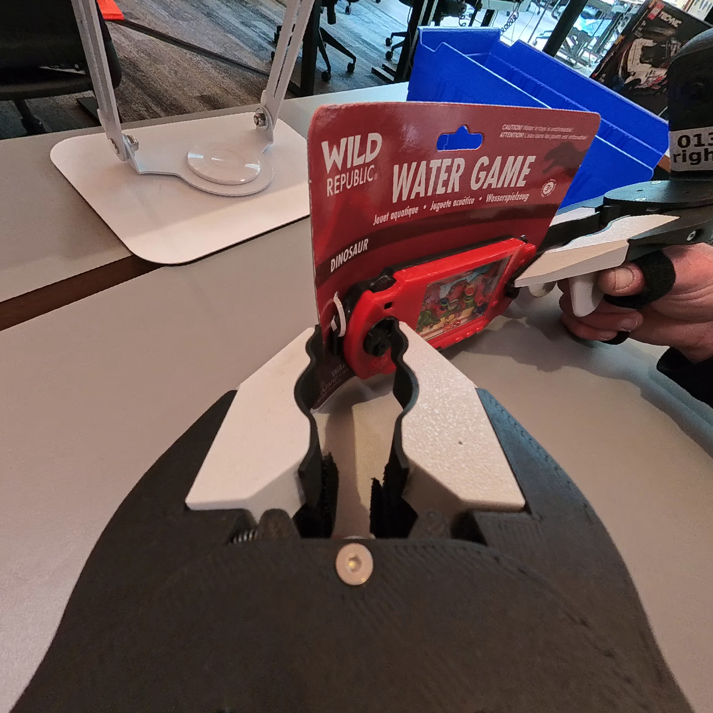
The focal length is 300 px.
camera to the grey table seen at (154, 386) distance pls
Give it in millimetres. 175 mm.
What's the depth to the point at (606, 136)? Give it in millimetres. 411 mm.
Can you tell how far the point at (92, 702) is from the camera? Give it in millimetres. 37 mm.
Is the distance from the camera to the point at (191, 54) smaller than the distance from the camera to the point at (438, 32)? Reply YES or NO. NO.
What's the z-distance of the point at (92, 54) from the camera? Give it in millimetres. 175 mm.
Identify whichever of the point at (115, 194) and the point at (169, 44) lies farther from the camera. The point at (169, 44).
